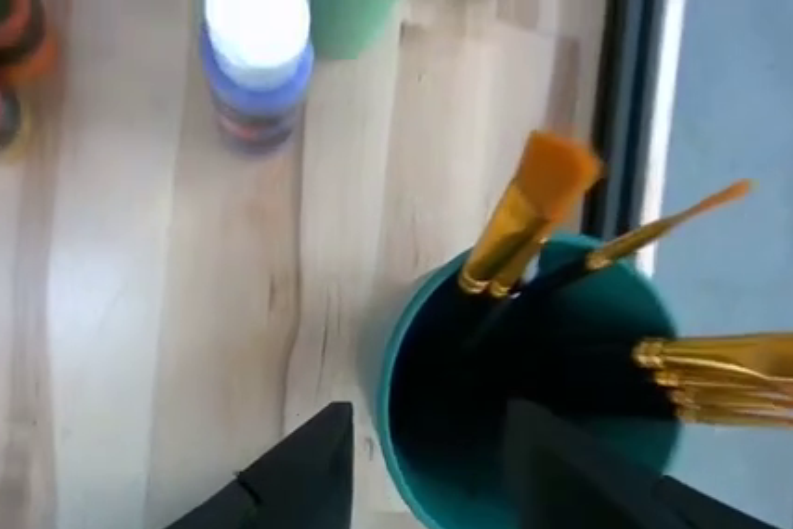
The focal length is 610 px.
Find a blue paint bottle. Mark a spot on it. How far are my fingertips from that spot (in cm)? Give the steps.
Where the fingertips would meet: pixel (443, 431), depth ≈ 10.9 cm
Blue paint bottle: pixel (253, 39), depth ≈ 15.6 cm
Forward = object depth - fingertip depth = 15.6 - 10.9 = 4.7 cm
Right of the fingertips ≈ -4.5 cm
Down from the fingertips ≈ -9.3 cm
Straight-line distance = √(forward² + right² + down²) = √(4.7² + (-4.5)² + (-9.3)²) = 11.4 cm
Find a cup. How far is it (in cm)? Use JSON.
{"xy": [448, 479], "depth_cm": 18.9}
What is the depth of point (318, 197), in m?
0.26
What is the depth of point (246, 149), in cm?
24.3
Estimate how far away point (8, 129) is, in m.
0.21
